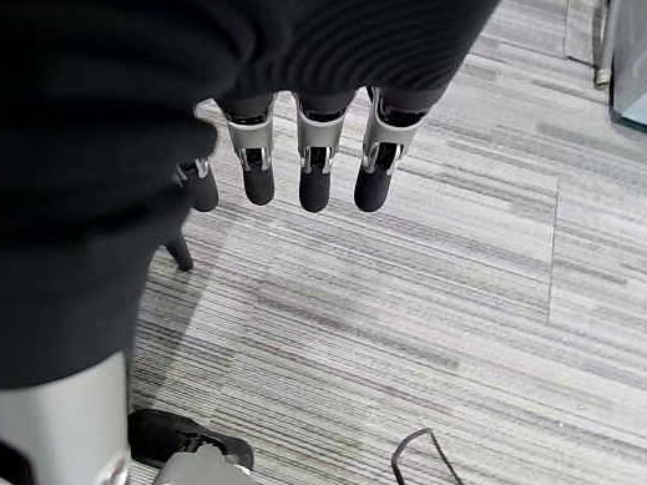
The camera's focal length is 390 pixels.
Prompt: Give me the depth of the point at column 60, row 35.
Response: About 1.6 in

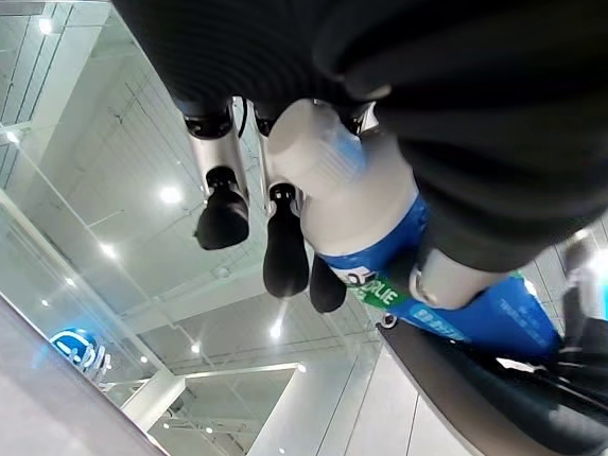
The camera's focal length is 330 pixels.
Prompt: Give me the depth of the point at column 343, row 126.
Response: About 4.1 in

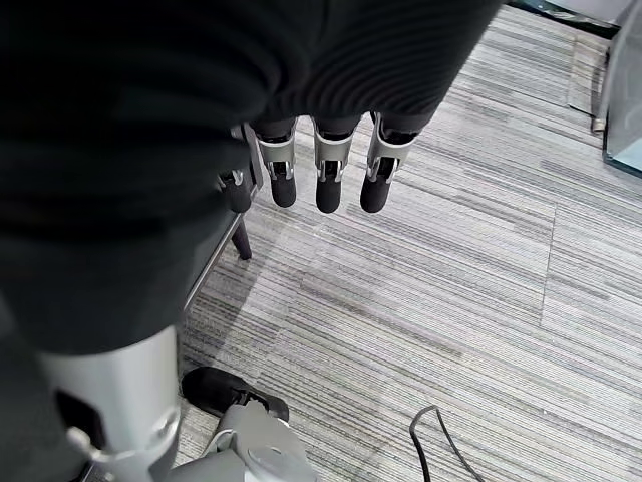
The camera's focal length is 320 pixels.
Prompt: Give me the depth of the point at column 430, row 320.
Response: About 23.6 in

